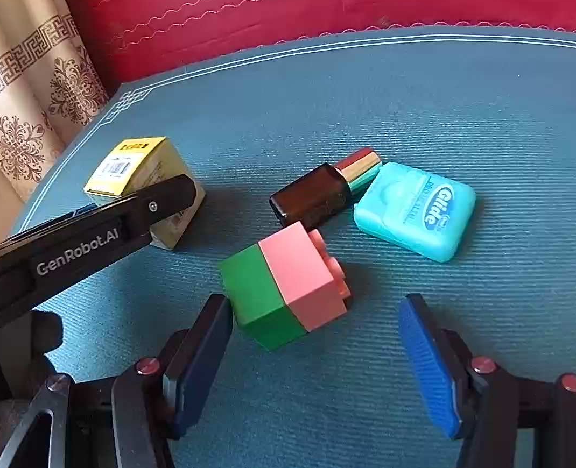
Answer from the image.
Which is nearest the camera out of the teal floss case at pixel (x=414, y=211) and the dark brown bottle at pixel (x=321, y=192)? the teal floss case
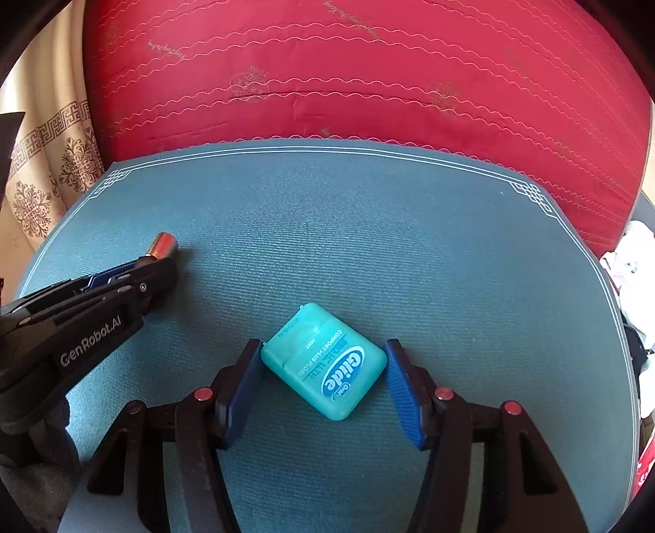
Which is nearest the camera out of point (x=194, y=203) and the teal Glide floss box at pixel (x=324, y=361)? the teal Glide floss box at pixel (x=324, y=361)
